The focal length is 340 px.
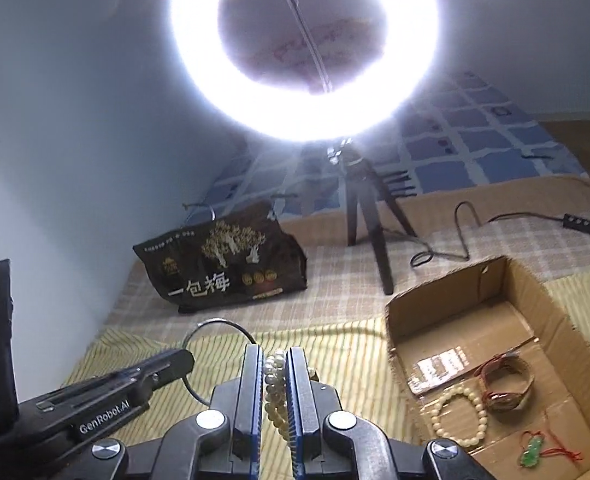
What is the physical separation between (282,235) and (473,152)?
52.6 centimetres

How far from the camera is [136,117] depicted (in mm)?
775

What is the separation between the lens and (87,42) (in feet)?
2.011

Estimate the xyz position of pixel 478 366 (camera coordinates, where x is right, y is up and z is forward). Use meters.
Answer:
(0.194, -0.126, 0.295)

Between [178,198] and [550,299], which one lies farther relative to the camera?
[178,198]

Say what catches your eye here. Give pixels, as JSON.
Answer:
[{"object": "bangle", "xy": [508, 382]}, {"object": "green pendant", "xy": [534, 452]}, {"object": "thick pearl necklace", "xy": [275, 388]}, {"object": "bead bracelet", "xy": [460, 414]}]

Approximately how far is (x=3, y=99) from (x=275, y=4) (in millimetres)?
539

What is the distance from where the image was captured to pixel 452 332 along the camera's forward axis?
34.2 centimetres

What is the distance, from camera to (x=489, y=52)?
4.047 feet

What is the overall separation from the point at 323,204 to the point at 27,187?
1.951 feet

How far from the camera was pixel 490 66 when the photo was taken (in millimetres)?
1277

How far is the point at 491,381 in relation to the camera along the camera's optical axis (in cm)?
27.8

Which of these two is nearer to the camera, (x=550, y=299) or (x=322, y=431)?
(x=322, y=431)

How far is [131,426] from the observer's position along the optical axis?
372 millimetres

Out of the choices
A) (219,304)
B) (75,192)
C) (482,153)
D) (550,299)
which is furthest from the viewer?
(482,153)

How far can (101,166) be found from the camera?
2.161ft

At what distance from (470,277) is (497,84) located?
1.519 m

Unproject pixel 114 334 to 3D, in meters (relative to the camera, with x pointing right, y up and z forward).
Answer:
(-0.327, -0.169, 0.531)
